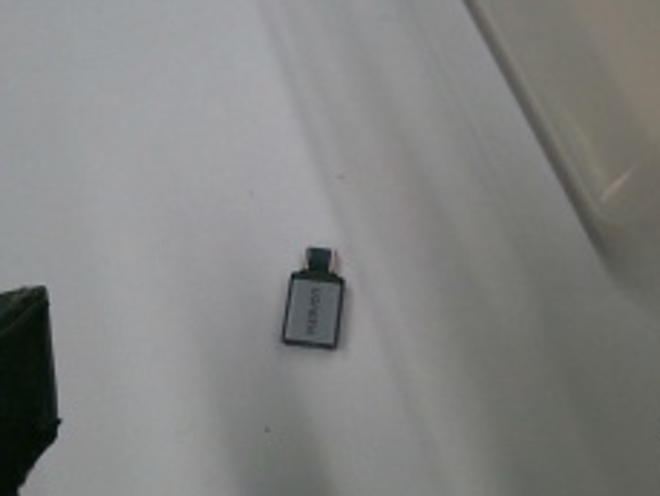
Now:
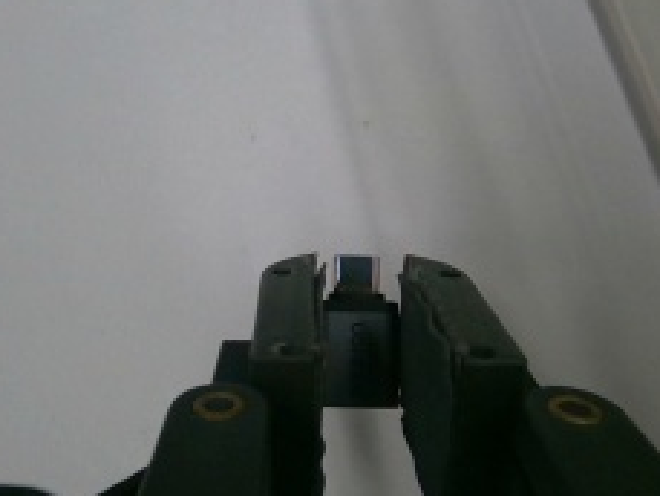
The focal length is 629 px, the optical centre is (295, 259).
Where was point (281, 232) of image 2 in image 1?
[279, 264]
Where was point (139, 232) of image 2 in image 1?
[163, 272]
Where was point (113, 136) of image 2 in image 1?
[137, 199]
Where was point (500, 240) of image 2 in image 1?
[453, 258]
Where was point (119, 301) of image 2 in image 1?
[150, 329]
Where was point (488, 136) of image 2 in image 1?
[436, 180]
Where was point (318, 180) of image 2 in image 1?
[305, 222]
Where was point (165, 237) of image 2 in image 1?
[185, 275]
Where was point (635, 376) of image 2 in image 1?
[571, 355]
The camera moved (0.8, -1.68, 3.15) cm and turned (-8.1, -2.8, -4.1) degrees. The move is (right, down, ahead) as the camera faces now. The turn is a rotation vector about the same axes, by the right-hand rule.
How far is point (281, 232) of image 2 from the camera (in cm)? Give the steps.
In image 1: (279, 264)
Lens distortion: small
With the camera's turn undone = (279, 264) rotated by (8.1, 2.8, 4.1) degrees = (313, 175)
Shift in y = 175 − 232 = -57 px
Pixels from centre = 175 − 259 = -84 px
Depth = (focal length × move down − pixels from centre × move ahead) / shift = (629 × (-1.68) − (-84) × 3.15) / (-57) = (-1056.72 − (-264.6)) / (-57) = -792.12 / (-57) = 13.9 cm
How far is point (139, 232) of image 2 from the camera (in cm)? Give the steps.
In image 1: (163, 272)
Lens distortion: small
With the camera's turn undone = (163, 272) rotated by (8.1, 2.8, 4.1) degrees = (196, 175)
Shift in x = 196 − 139 = 57 px
Pixels from centre = 196 − 295 = -99 px
Depth = (focal length × move right − pixels from centre × move ahead) / shift = (629 × 0.8 − (-99) × 3.15) / 57 = (503.2 − (-311.85)) / 57 = 815.05 / 57 = 14.3 cm
